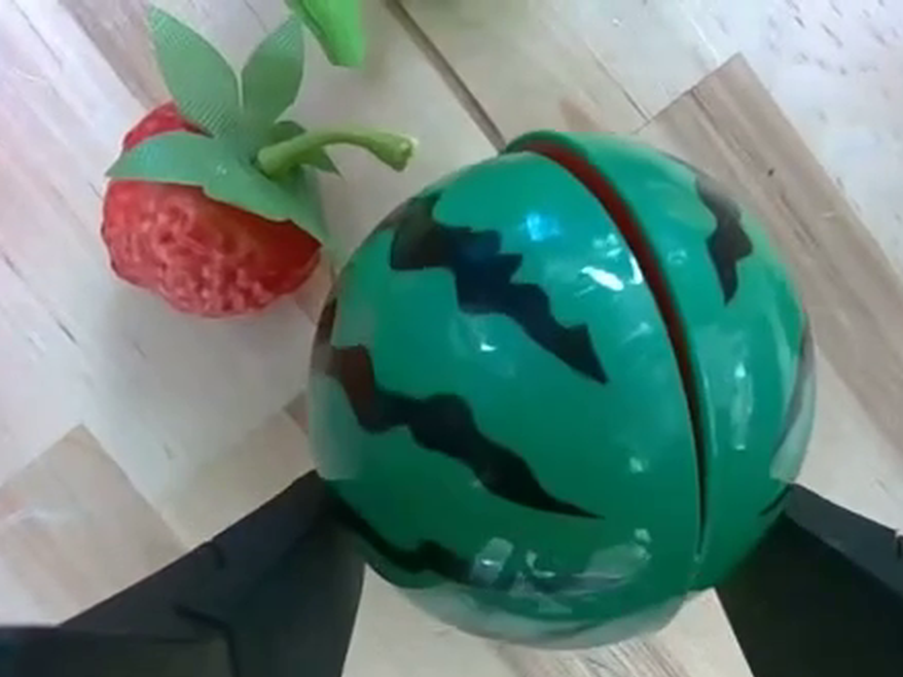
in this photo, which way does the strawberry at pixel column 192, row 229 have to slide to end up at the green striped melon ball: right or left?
Right

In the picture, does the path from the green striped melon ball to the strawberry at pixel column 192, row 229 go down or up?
Up

